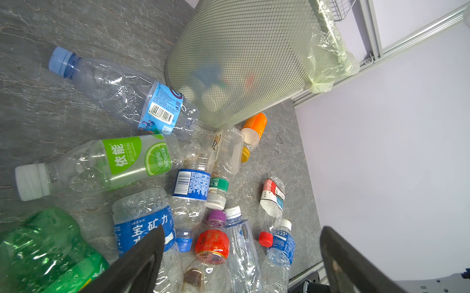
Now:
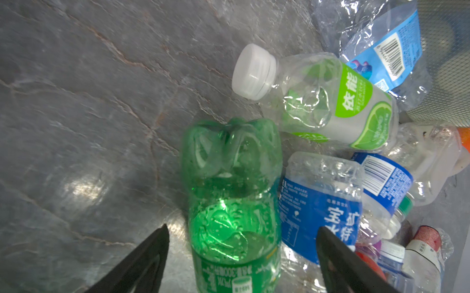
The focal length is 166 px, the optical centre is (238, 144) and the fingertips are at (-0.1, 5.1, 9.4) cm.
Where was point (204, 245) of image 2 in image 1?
out of view
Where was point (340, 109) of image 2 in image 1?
[115, 168]
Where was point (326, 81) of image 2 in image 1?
[95, 160]
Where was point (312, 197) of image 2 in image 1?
[123, 228]
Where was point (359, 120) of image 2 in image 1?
[138, 164]
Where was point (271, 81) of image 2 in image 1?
[47, 180]
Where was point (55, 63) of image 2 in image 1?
out of view
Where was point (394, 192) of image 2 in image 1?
[196, 186]
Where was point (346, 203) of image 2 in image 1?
[143, 218]
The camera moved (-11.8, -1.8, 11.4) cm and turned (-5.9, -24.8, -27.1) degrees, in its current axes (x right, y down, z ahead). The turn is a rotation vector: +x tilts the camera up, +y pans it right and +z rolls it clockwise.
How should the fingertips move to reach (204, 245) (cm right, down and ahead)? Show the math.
In image 1: out of view, so can't triangulate
Depth: about 9.2 cm
Right of the camera: about -1.9 cm
Down from the camera: about 5.3 cm
Offset = (right, down, depth) - fingertips = (-1.9, 5.3, 9.2) - (-0.1, 5.1, 9.4) = (-1.8, 0.2, -0.2) cm
Between the fingers? yes
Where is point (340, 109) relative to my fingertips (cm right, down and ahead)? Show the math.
In image 1: (115, 168)
Lens distortion: small
Without the rotation = (115, 168) rotated by (5.9, 24.8, 27.1) degrees = (207, 115)
Shift in x = 207 - 340 = -133 px
Pixels from centre = 207 - 238 = -31 px
Depth = (focal length * move right - pixels from centre * move ahead) / shift = (166 * (-11.8) - (-31) * 11.4) / (-133) = (-1958.8 - (-353.4)) / (-133) = -1605.4 / (-133) = 12.1 cm
Right of the camera: about 7.5 cm
Down from the camera: about -2.4 cm
Offset = (right, down, depth) - fingertips = (7.5, -2.4, 12.1) - (-0.1, 5.1, 9.4) = (7.6, -7.5, 2.7) cm
Between the fingers? no
